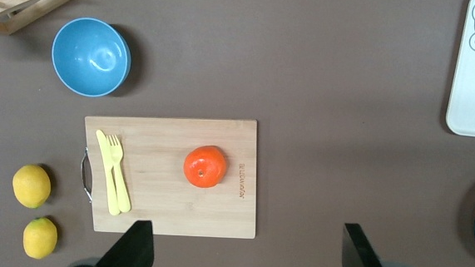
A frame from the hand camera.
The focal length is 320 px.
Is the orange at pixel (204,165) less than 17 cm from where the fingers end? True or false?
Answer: False.
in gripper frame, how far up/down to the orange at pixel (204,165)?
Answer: 5.4 cm down.
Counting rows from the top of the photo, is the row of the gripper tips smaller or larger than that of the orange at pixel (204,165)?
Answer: Larger.
